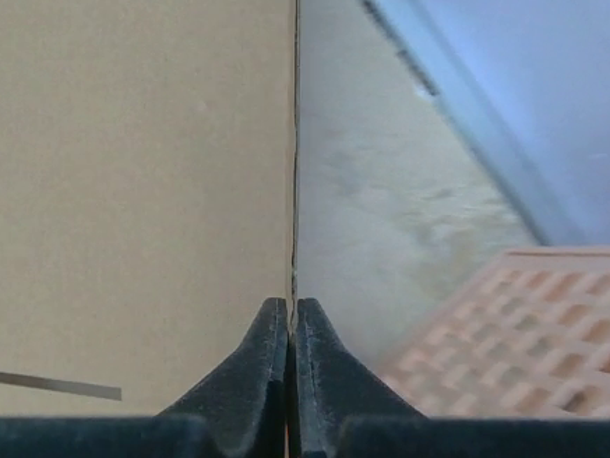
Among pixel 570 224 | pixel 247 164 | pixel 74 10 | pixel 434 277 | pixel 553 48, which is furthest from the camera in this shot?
pixel 570 224

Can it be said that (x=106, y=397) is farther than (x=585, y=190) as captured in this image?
No

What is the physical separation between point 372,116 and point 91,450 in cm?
31.1

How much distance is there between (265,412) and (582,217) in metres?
0.342

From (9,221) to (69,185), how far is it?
3.0 centimetres

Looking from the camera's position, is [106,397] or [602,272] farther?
[602,272]

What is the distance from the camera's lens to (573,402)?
21.1 centimetres

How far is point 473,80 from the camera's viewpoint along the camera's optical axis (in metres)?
0.357

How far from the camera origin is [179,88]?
202 millimetres

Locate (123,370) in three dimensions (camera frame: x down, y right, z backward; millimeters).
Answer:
(49, -63, -207)

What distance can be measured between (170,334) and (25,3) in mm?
134

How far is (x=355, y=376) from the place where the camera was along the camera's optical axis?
0.094 m

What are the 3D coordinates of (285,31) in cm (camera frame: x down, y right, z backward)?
(-6.0, -0.6, -18.7)

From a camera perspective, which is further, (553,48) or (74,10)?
(553,48)

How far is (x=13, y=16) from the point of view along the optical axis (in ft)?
0.739

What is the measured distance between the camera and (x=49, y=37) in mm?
221

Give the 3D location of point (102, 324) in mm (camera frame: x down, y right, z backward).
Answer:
(33, -71, -210)

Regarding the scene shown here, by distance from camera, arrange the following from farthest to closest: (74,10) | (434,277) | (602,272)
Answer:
1. (434,277)
2. (602,272)
3. (74,10)

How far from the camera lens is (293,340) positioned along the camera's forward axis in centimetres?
11.2

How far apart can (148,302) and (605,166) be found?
0.258m

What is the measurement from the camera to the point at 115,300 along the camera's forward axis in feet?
0.682

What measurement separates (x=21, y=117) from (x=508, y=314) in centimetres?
22.9

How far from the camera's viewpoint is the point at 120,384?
0.207m
